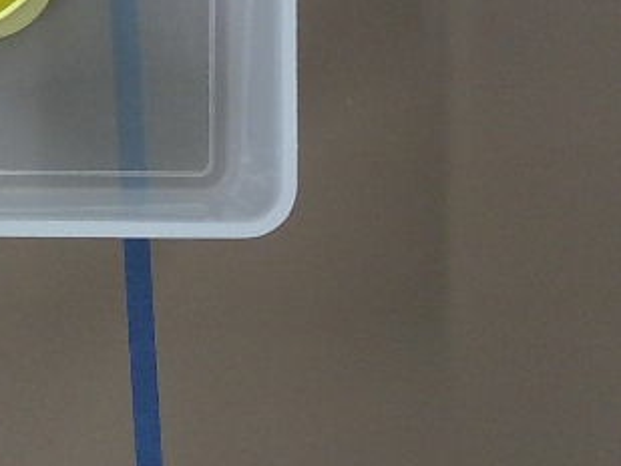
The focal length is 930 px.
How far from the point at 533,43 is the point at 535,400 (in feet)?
0.471

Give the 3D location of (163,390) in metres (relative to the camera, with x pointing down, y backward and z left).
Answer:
(0.060, -0.359, 0.056)

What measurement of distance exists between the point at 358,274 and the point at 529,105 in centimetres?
9.6

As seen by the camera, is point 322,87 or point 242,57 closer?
point 242,57

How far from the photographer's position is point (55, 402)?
0.352 m

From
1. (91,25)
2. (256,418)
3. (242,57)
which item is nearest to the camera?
(242,57)

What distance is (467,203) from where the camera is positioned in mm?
375

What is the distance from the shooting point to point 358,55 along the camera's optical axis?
0.363 meters

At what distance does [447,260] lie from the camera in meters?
0.375

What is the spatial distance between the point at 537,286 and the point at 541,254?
0.013 m

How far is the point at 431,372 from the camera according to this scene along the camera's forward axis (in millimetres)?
377

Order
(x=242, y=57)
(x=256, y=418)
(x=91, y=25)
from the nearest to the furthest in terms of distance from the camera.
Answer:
(x=242, y=57) < (x=91, y=25) < (x=256, y=418)

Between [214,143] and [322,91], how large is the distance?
0.047m

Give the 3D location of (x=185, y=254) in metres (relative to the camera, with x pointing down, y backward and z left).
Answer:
(0.008, -0.357, 0.048)

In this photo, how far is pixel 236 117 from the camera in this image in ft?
1.118

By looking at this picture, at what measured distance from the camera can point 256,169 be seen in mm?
300

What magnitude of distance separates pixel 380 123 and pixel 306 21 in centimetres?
4.9

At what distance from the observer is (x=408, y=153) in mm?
369

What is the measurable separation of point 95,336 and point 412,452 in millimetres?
133

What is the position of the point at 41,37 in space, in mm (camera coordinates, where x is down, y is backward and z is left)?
(-73, -341, 100)

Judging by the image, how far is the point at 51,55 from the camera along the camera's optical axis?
34.2 cm

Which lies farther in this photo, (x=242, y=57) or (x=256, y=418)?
(x=256, y=418)

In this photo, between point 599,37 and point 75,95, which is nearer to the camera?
point 75,95
